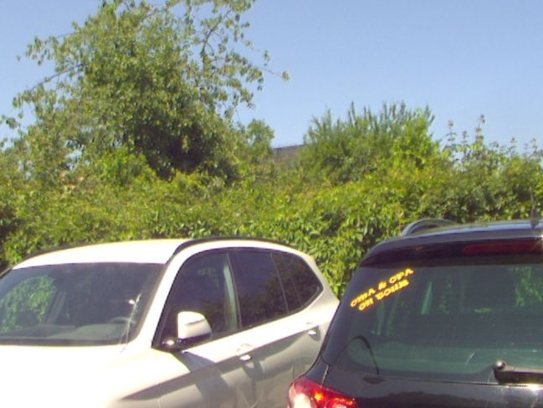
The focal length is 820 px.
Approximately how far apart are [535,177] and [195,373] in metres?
4.71

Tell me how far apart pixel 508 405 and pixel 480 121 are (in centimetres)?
600

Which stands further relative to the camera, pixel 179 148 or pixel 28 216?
pixel 179 148

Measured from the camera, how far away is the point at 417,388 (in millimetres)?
2646

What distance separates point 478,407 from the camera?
2.48m

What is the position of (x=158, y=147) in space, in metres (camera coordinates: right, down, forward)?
(-2.19, -1.03, 15.89)

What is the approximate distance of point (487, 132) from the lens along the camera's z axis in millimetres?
8293

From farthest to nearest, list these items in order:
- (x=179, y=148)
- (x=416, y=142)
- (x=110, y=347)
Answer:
(x=416, y=142) > (x=179, y=148) > (x=110, y=347)

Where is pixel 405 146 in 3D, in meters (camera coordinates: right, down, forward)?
(4.15, -1.70, 27.37)

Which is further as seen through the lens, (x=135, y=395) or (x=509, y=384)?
(x=135, y=395)

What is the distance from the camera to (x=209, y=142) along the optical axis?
1677 centimetres

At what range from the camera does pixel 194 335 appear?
4.18 meters

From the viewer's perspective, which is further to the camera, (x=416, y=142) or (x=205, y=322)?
(x=416, y=142)

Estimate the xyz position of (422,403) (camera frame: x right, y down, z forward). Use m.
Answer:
(0.47, 0.60, 2.60)

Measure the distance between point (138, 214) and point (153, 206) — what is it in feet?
0.80

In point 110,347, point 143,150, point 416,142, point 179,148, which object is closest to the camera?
point 110,347

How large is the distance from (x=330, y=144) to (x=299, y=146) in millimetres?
1802

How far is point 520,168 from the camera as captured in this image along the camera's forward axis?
7841 mm

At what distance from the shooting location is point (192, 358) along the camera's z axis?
4.32m

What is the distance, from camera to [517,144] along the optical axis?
26.6ft

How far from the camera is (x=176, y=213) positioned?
9639mm

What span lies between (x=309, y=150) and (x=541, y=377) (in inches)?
1073

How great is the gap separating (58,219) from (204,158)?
6369 millimetres
